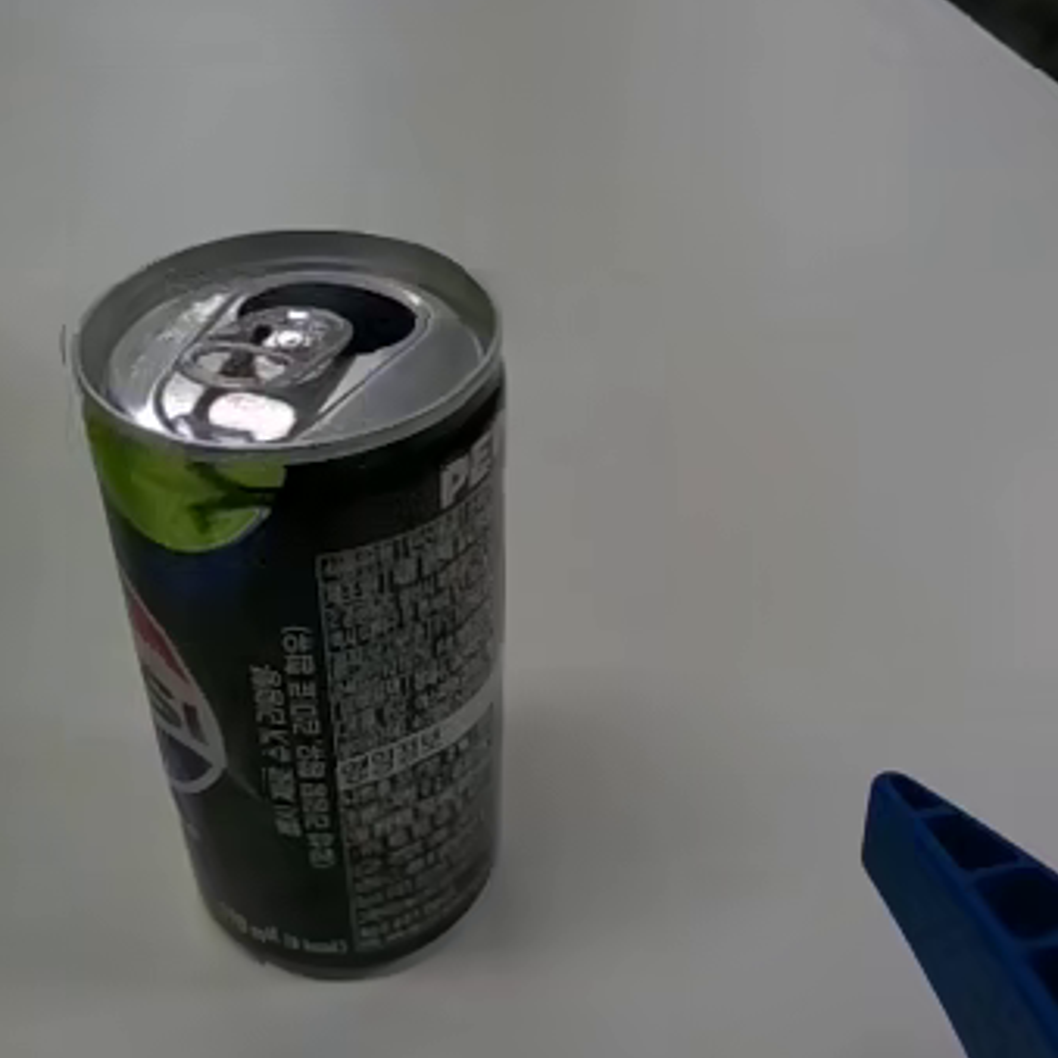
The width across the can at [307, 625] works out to 2.0 in.
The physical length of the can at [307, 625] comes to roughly 4.5 in.
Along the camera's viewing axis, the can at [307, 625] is 5.9 in out.
